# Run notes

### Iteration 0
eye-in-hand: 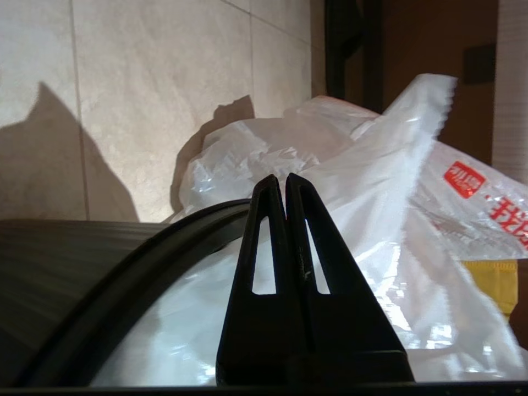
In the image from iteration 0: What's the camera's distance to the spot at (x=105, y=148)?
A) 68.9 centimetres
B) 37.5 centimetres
B

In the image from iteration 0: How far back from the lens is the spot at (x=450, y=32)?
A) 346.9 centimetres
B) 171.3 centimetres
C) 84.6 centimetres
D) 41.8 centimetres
C


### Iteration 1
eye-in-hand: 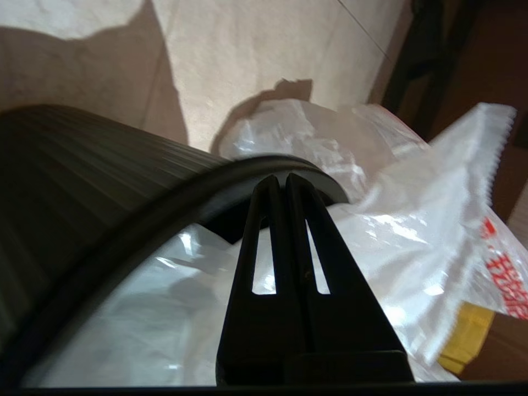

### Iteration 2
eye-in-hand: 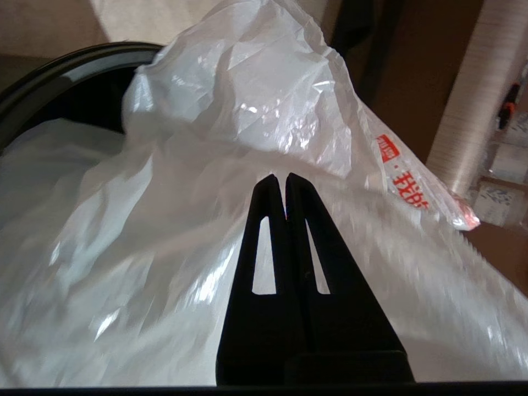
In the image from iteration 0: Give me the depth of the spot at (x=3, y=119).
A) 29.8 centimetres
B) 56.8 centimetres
A

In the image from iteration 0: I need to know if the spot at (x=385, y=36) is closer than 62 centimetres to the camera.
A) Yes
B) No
B

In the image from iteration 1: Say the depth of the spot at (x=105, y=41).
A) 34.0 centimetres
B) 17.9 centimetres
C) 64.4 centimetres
A

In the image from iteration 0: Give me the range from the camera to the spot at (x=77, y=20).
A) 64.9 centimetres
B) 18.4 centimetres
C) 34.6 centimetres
C

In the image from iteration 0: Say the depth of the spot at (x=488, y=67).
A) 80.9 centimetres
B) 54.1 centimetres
A

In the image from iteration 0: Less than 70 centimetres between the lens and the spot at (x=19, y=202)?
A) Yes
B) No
A

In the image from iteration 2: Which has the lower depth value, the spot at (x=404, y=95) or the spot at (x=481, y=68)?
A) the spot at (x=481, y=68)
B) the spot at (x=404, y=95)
A

